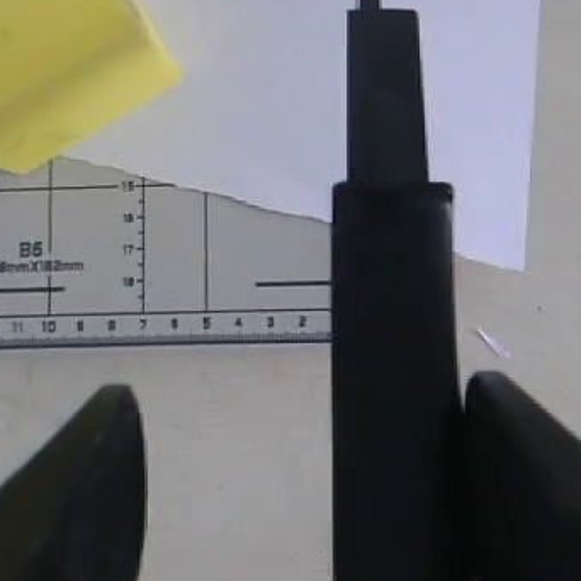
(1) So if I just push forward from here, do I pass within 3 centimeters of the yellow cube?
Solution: no
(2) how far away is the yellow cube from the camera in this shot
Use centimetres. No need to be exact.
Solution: Depth: 21 centimeters.
